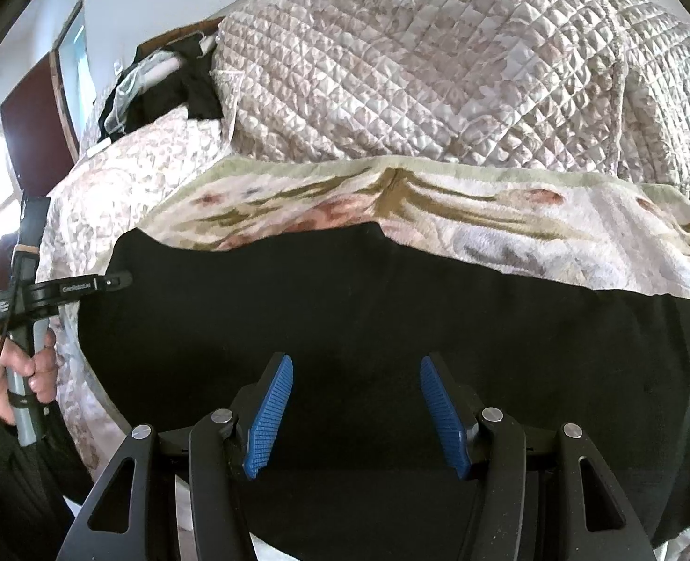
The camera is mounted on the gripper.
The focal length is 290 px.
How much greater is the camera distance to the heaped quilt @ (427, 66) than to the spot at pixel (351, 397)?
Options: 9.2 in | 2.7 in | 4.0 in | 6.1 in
9.2 in
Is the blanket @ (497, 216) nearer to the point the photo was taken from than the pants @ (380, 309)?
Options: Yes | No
No
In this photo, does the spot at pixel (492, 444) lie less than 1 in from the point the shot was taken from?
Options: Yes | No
No
